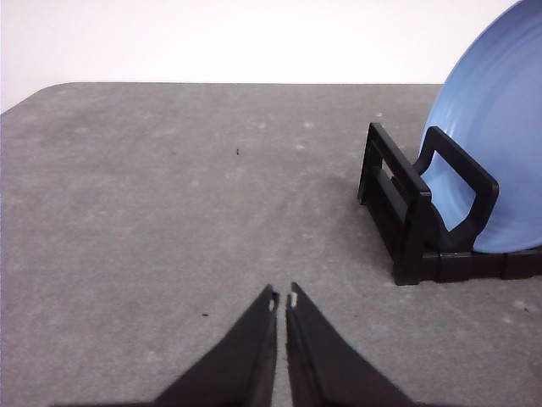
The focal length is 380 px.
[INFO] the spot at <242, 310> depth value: 26.4cm
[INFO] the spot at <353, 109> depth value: 59.4cm
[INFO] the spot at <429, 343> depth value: 24.4cm
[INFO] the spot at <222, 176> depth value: 41.9cm
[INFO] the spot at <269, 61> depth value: 68.6cm
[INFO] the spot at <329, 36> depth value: 66.4cm
